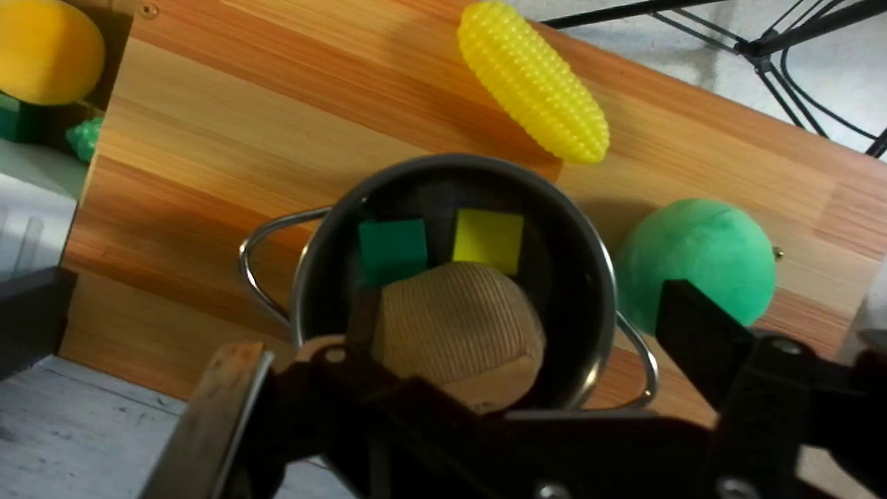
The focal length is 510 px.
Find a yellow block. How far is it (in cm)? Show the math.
Location: (488, 231)
Endpoints: (455, 237), (521, 246)
Size in pixels = √((521 - 455)² + (246 - 237)²) = 67 px
Actual size ≈ 3.0 cm
Depth = focal length × actual size / size in pixels = 510 × 3.0 / 67 = 22.8 cm
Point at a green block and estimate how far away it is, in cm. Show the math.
Location: (393, 242)
Endpoints: (358, 254), (427, 251)
Size in pixels = √((427 - 358)² + (254 - 251)²) = 69 px
Actual size ≈ 3.0 cm
Depth = focal length × actual size / size in pixels = 510 × 3.0 / 69 = 22.2 cm
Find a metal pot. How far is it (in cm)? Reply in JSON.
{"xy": [569, 278], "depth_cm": 22.3}
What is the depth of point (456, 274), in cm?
20.3
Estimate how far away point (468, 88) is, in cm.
26.2
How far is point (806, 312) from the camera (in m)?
0.29
